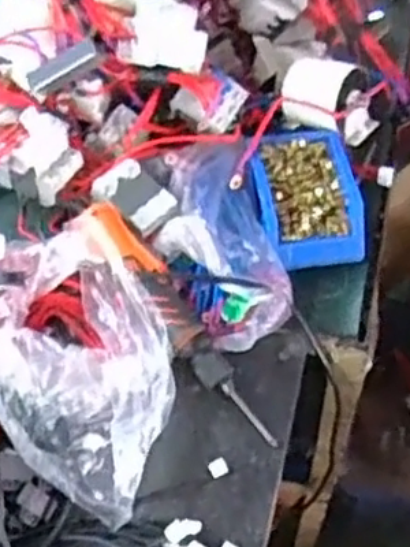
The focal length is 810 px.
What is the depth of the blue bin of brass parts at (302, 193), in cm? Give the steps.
Opposite edges: (306, 131), (306, 269)
True size ≈ 15.5 cm
Size in the image = 269 - 131 = 138 px
Depth = focal length * true size / size in the image = 810 * 15.5 / 138 = 91.0 cm
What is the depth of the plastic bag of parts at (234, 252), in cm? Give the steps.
Opposite edges: (183, 149), (250, 349)
True size ≈ 22.1 cm
Size in the image = sqrt((250 - 183)^2 + (349 - 149)^2) = 211 px
Depth = focal length * true size / size in the image = 810 * 22.1 / 211 = 84.8 cm
